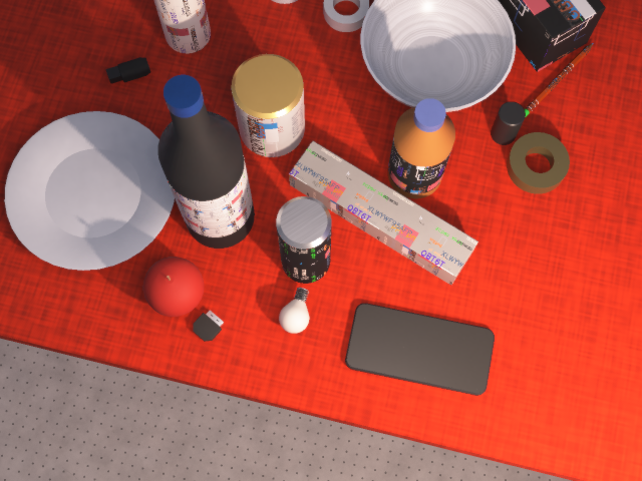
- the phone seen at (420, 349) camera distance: 99.2 centimetres
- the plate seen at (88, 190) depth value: 105.0 centimetres
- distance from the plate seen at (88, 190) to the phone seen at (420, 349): 40.2 centimetres
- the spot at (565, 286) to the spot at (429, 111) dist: 26.0 centimetres
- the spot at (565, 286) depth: 102.2 centimetres
